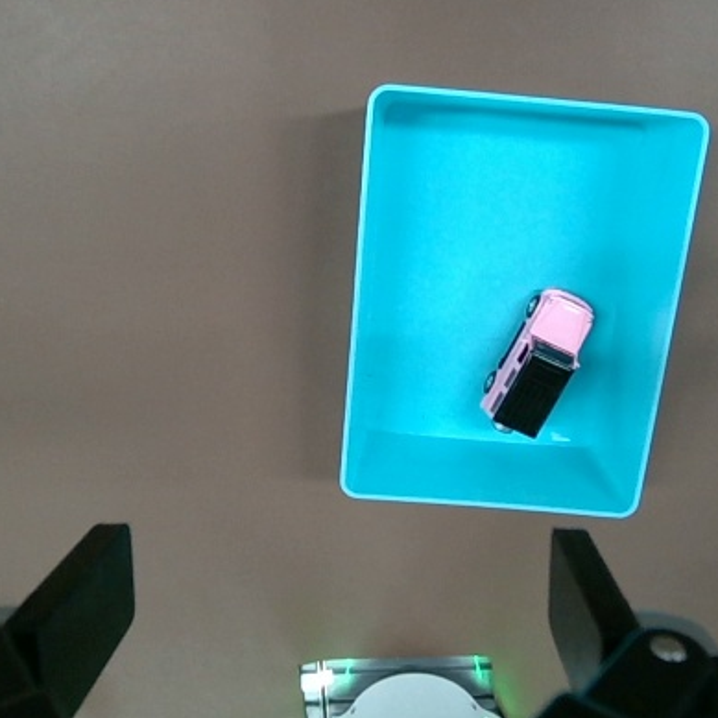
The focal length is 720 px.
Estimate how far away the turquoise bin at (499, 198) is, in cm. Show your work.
Real size ≈ 26.2 cm
Opposite edges: (354, 289), (674, 315)
Size in the image = √((674 - 354)² + (315 - 289)²) = 321 px
Depth = focal length × real size / size in the image = 720 × 26.2 / 321 = 58.8 cm
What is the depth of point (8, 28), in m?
0.574
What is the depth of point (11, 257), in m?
0.623
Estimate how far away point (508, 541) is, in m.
0.695
